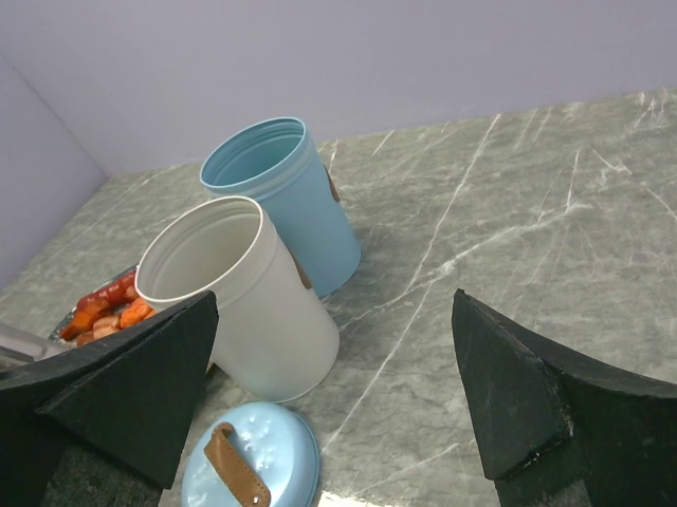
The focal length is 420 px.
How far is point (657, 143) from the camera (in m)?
0.428
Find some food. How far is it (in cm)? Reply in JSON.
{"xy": [113, 306], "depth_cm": 51.9}
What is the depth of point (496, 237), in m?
0.414
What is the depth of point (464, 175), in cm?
49.5
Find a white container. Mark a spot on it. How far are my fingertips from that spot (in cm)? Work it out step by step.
Where the fingertips would meet: pixel (331, 302), depth ≈ 14.9 cm
White container: pixel (276, 342), depth ≈ 31.8 cm
Ahead = object depth - fingertip depth = 31.8 - 14.9 = 16.9 cm
Right of the fingertips ≈ -4.8 cm
Down from the fingertips ≈ 5.2 cm
Total distance = sqrt(ahead^2 + right^2 + down^2) = sqrt(16.9^2 + (-4.8)^2 + 5.2^2) = 18.3 cm
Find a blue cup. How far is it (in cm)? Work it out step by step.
Pixel: (325, 250)
Edge pixels: (233, 136), (360, 256)
Size in the image = sqrt((360 - 233)^2 + (256 - 136)^2) = 175 px
Real size ≈ 17.9 cm
Distance from the camera = focal length * real size / size in the image = 420 * 17.9 / 175 = 43.0 cm
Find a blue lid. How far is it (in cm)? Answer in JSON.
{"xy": [271, 437], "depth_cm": 31.8}
